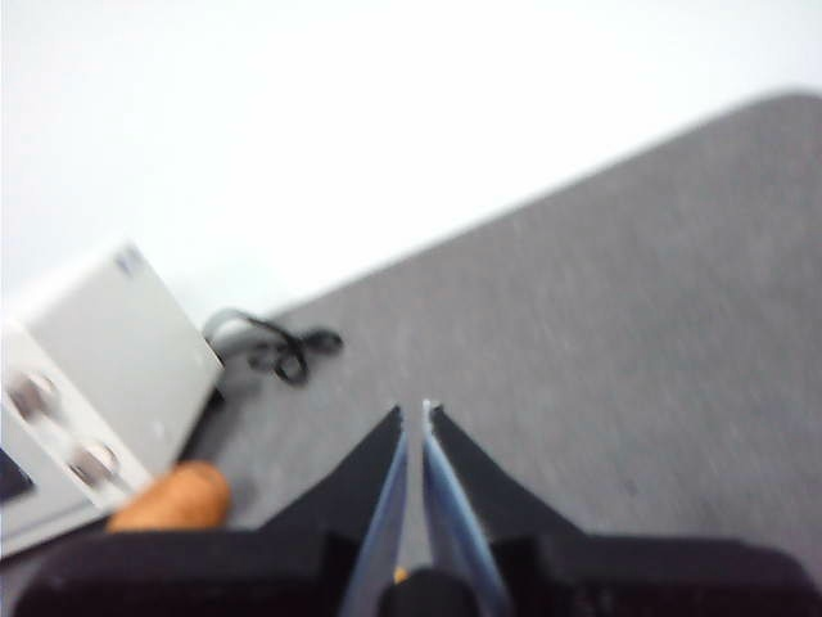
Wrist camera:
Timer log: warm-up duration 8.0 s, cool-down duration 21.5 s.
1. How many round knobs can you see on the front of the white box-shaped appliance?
Two.
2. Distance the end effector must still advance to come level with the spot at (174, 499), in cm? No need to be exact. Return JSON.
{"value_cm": 24}
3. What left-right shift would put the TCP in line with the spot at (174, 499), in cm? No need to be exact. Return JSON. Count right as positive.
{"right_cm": -19}
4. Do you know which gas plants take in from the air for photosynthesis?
Carbon dioxide.
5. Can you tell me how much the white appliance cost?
No, I can't tell its price.
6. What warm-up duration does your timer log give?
The warm-up duration is 8.0 s.
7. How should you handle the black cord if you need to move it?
Grip it gently, without yanking.
